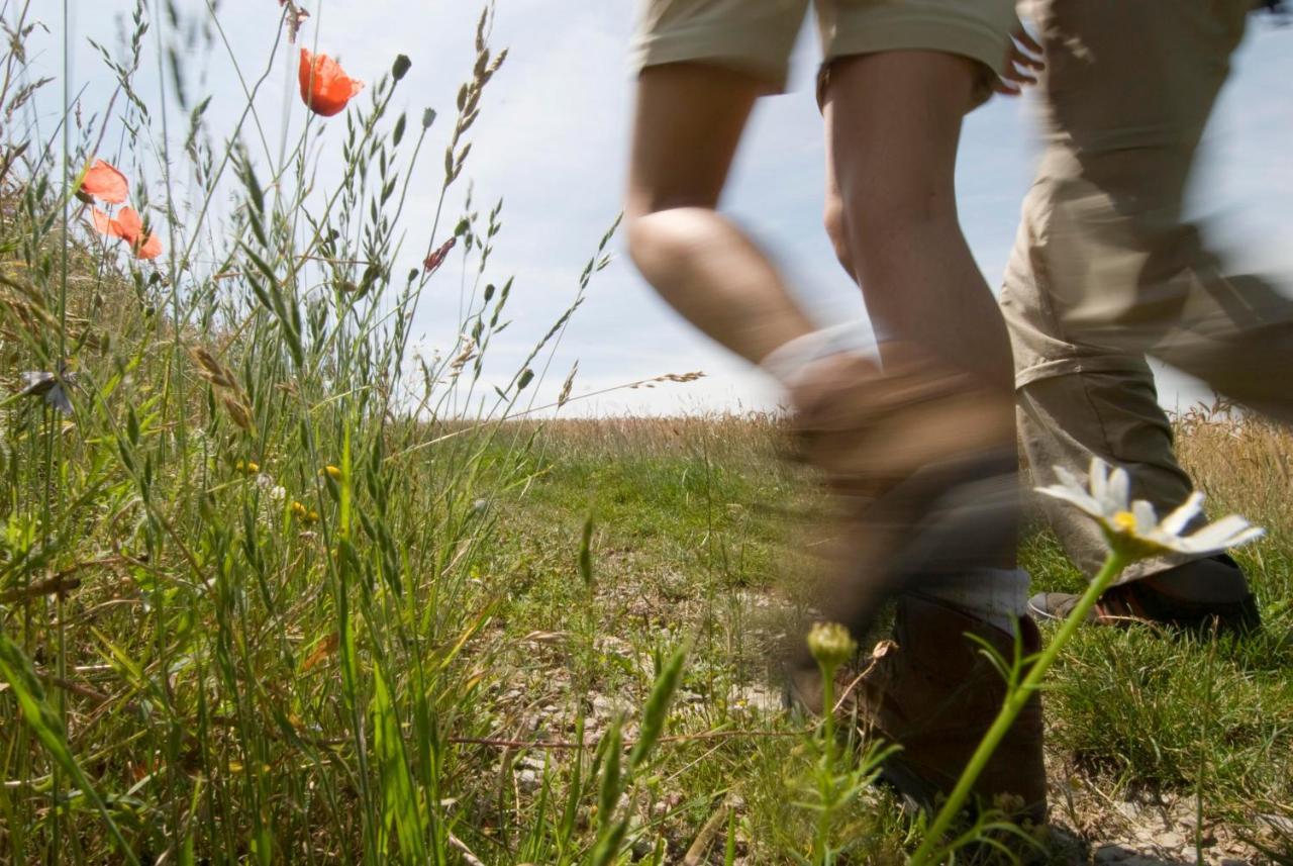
Input: Ranking the white sock at (984, 595) and the surface at (1122, 34) by distance from the camera, which comes out farther?
(1) the surface at (1122, 34)
(2) the white sock at (984, 595)
Output: (1)
Input: So how far is the white sock at (984, 595) from the surface at (1122, 34)?
(1) 62.5 centimeters
(2) 131.5 centimeters
Output: (1)
Input: Tell me the distance from the viewpoint to the surface at (694, 104).
(1) 208.5 centimeters
(2) 105.2 centimeters
Output: (2)
